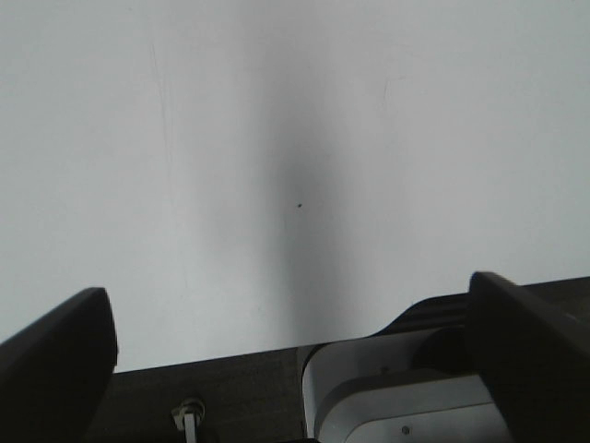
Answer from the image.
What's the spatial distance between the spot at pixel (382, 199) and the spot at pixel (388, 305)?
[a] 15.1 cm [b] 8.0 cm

[b]

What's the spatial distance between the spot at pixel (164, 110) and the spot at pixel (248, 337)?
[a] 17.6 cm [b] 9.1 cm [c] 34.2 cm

[a]

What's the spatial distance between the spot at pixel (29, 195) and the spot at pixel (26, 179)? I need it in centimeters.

1.1 cm

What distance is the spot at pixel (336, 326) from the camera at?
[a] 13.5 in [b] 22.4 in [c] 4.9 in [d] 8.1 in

[a]

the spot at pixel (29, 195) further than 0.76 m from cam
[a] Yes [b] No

[b]

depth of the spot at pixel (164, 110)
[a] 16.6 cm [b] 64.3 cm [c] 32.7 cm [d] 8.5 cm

[c]

